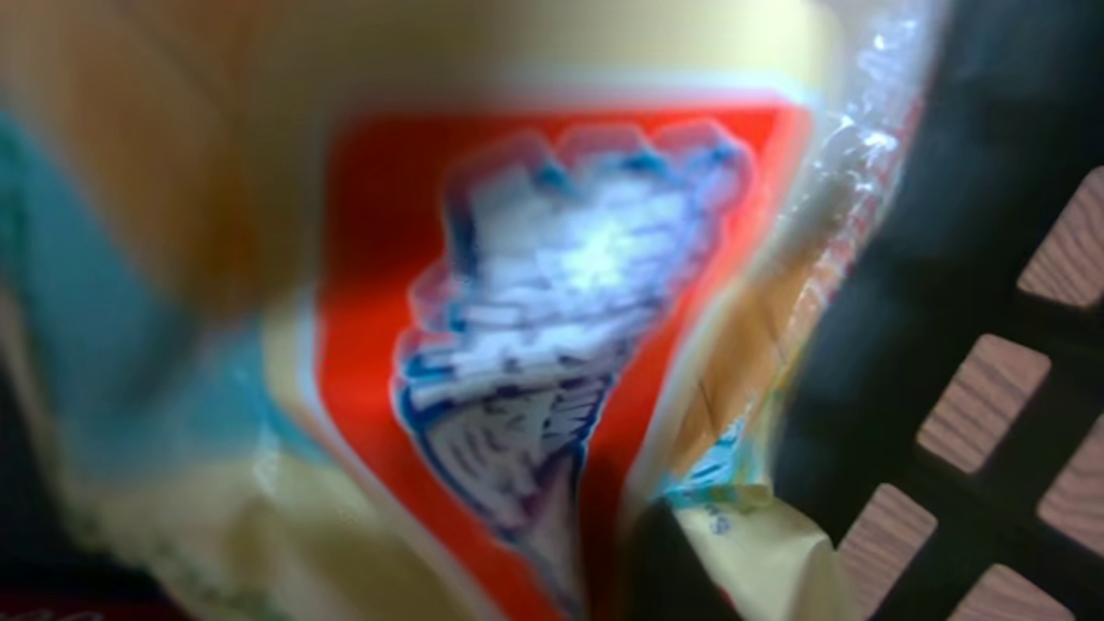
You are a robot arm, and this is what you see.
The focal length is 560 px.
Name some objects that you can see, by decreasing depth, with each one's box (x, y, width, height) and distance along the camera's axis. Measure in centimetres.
1. black plastic basket: [631, 0, 473, 621]; 11.2 cm
2. plastic food package: [0, 0, 942, 619]; 10.7 cm

